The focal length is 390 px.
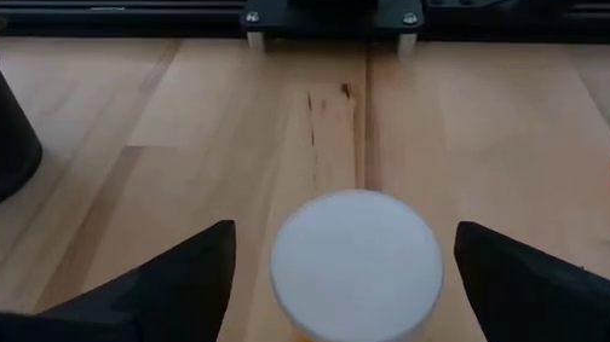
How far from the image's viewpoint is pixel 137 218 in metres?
0.196

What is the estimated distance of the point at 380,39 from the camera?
279 mm

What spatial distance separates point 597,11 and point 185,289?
32.9 centimetres

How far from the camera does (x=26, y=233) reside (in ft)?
0.635

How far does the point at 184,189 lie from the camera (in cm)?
20.6

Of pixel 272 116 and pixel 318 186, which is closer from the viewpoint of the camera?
pixel 318 186

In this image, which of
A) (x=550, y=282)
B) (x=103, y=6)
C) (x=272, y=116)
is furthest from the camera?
(x=103, y=6)

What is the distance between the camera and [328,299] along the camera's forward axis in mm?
94

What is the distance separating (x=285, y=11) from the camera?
0.907 ft

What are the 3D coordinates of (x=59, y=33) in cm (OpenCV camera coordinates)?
(-19.5, -11.0, 31.7)

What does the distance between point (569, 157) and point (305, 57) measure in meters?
0.177

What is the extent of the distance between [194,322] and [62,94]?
250mm

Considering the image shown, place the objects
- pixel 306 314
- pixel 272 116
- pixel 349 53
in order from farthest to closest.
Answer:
1. pixel 349 53
2. pixel 272 116
3. pixel 306 314

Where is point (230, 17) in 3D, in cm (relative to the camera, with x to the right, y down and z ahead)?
(-5.5, -11.4, 29.4)

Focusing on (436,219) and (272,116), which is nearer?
(436,219)

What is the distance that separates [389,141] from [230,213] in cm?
9.6

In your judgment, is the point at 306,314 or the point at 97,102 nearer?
the point at 306,314

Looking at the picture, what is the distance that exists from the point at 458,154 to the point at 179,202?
0.149 meters

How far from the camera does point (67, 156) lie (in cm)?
22.8

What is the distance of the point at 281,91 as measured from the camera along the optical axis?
25.6 centimetres

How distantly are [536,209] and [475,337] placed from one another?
0.075m

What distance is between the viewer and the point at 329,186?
0.201 m

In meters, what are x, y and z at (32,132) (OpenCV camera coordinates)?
(-0.151, -0.021, 0.220)
